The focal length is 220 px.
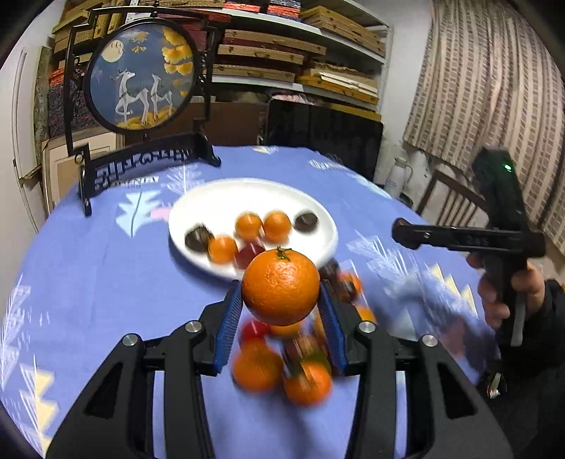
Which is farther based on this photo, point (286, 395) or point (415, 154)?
point (415, 154)

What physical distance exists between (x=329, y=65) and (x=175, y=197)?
160.0cm

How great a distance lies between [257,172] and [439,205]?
1.344 metres

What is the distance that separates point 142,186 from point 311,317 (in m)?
0.461

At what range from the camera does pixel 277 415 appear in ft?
0.454

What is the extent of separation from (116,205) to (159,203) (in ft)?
0.340

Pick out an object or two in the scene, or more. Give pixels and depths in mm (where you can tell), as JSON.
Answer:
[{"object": "red fruit", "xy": [252, 330], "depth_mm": 189}, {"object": "tangerine", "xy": [280, 286], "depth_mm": 104}, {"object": "black stand", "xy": [141, 74], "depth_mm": 321}, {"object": "white oval plate", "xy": [318, 212], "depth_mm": 382}, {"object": "curtain", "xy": [487, 88]}, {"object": "wooden chair", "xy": [448, 198], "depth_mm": 703}]

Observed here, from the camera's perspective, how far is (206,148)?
1.865ft

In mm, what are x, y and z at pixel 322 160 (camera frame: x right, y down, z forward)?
(152, -258, 740)

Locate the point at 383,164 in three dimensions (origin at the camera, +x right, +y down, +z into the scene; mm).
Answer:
(891, -582, 1648)

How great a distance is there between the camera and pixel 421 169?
134.7 cm

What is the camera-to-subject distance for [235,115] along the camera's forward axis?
117.4cm

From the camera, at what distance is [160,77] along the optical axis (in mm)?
365

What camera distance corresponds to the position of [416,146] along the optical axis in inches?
51.51

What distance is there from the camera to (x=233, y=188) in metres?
0.414

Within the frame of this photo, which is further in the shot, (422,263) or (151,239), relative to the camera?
(422,263)

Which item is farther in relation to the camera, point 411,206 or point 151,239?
point 411,206

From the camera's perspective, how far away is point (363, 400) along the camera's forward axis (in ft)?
0.137
